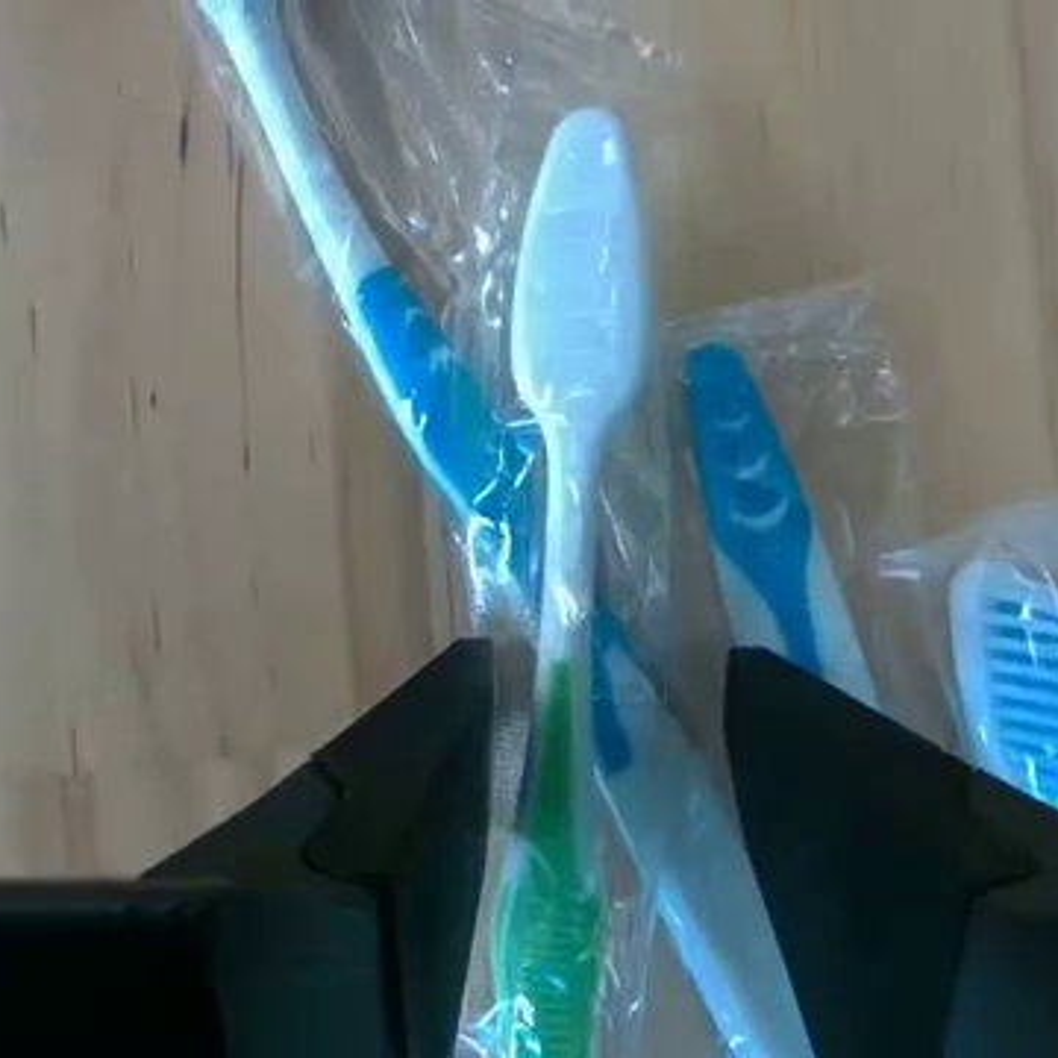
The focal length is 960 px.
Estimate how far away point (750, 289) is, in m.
0.11
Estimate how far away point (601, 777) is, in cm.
10.7
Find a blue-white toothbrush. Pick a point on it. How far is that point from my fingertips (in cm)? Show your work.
Where the fingertips would meet: at (611, 704), depth ≈ 11.0 cm
Blue-white toothbrush: at (783, 592), depth ≈ 11.0 cm
Forward = object depth − fingertip depth = 11.0 − 11.0 = 0.0 cm
Right of the fingertips ≈ 2.0 cm
Down from the fingertips ≈ -1.3 cm
Total distance = √(forward² + right² + down²) = √(0.0² + 2.0² + (-1.3)²) = 2.4 cm
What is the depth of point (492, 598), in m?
0.11
